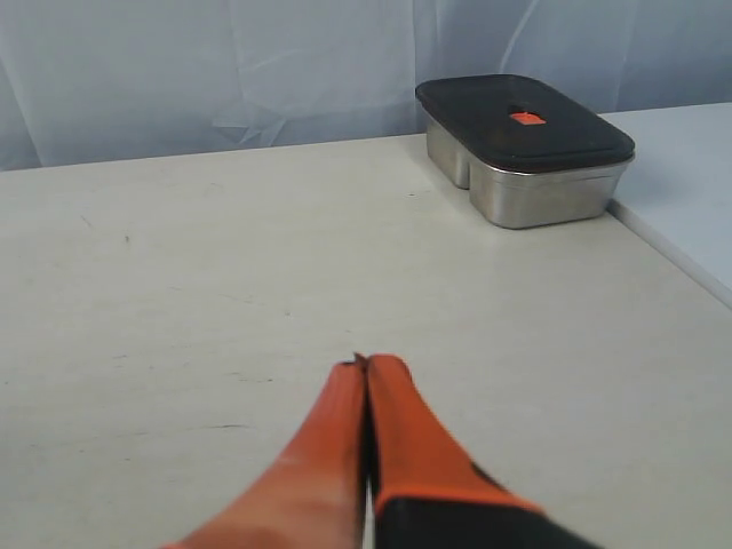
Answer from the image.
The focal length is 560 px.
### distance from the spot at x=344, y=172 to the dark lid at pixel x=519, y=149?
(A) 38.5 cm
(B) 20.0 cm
B

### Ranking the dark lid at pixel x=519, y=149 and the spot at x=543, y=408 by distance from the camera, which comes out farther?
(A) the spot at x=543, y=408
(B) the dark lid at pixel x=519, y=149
B

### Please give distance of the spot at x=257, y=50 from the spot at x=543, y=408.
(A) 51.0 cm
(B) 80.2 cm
A

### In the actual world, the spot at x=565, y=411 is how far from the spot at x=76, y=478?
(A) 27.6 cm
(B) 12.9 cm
A

